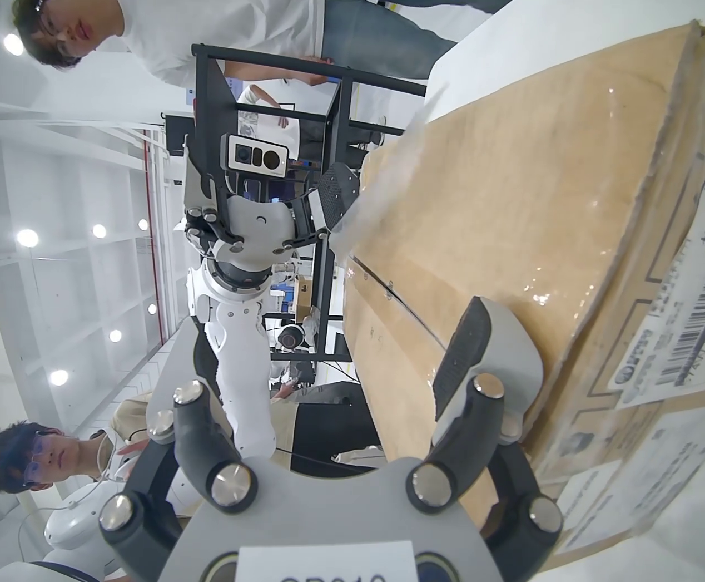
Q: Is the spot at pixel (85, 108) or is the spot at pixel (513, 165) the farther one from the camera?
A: The spot at pixel (85, 108)
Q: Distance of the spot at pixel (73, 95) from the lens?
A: 8.4 feet
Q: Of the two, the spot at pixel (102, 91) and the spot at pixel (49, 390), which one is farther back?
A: The spot at pixel (49, 390)
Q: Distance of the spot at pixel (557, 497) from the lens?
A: 0.3 feet
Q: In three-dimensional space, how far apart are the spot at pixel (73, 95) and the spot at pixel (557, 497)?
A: 15.2 feet
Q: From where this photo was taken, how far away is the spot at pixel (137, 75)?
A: 8.5 feet
